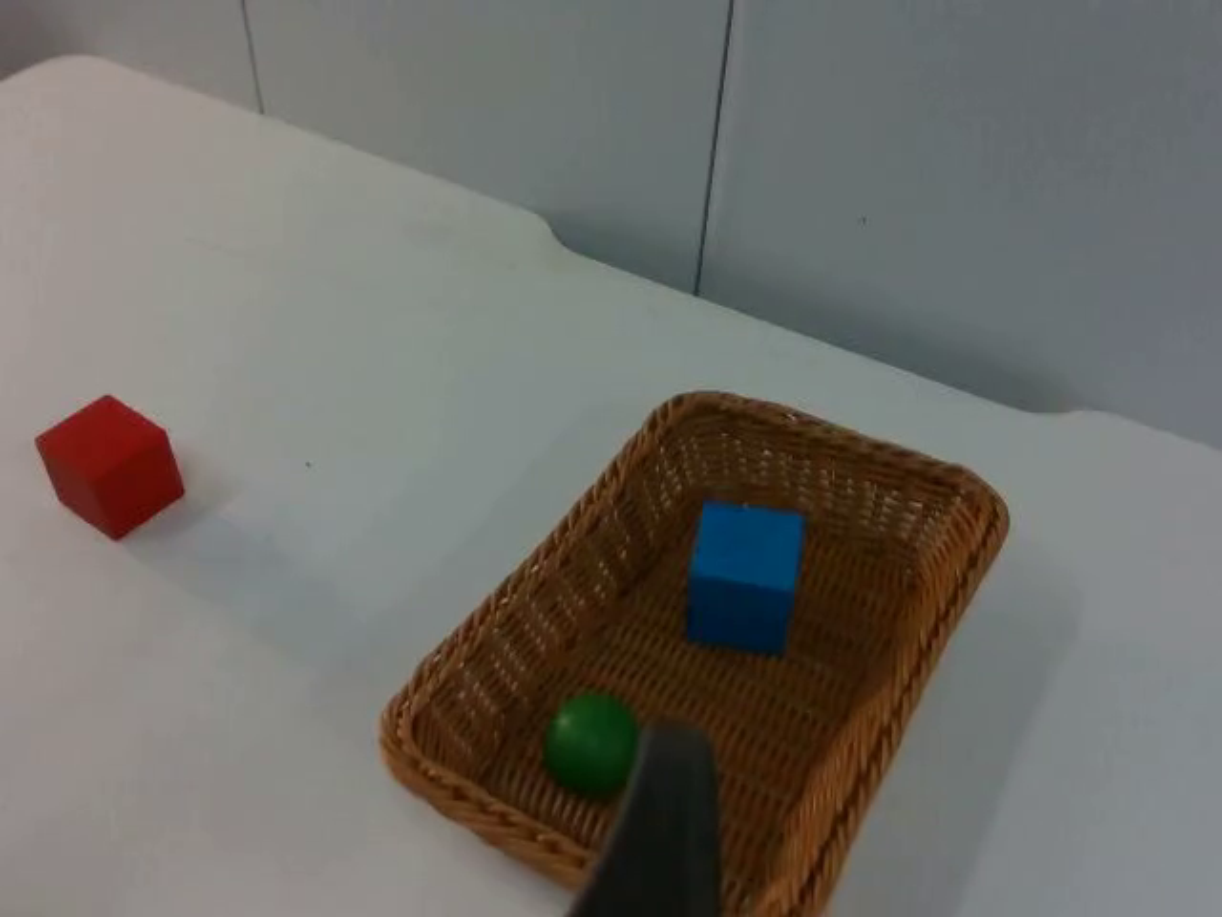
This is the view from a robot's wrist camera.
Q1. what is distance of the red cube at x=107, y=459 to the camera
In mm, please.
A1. about 604 millimetres

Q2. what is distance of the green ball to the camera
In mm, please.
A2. about 498 millimetres

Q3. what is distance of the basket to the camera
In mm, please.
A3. about 616 millimetres

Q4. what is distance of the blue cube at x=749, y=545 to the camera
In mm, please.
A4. about 555 millimetres

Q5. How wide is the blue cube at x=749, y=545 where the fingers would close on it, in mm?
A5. about 49 millimetres

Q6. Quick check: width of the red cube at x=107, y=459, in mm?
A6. about 69 millimetres

